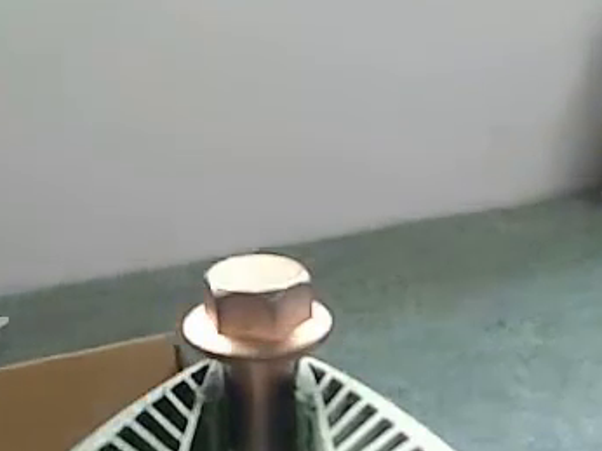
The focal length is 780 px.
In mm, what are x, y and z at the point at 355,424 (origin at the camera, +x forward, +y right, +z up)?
(109, 8, -28)

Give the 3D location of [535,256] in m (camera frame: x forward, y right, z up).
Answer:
(0.577, 0.171, -0.023)

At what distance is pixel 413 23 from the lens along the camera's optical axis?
0.544m

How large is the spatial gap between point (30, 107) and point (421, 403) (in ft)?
0.910

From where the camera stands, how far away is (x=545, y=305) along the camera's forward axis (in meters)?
0.513

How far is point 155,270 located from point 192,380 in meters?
0.417

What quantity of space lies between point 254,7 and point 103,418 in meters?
0.267

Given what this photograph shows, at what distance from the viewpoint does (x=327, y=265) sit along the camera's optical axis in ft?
1.797

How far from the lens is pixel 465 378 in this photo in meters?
0.435

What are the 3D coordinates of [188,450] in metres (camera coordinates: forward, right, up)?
(0.107, -0.016, -0.031)

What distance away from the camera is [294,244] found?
576 millimetres

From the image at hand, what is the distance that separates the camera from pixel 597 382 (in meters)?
0.439

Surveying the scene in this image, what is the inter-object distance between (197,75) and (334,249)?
162 millimetres

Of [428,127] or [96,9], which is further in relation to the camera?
[428,127]

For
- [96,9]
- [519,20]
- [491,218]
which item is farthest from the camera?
[491,218]

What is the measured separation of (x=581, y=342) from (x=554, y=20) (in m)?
0.253

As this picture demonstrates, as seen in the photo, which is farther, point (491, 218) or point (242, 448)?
point (491, 218)

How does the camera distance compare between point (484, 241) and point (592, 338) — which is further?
point (484, 241)

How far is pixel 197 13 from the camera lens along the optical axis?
0.475 metres

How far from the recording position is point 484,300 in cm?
51.5

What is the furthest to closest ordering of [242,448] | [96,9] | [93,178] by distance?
1. [93,178]
2. [96,9]
3. [242,448]

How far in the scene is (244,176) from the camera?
1.759 feet

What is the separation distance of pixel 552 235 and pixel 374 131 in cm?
16.5
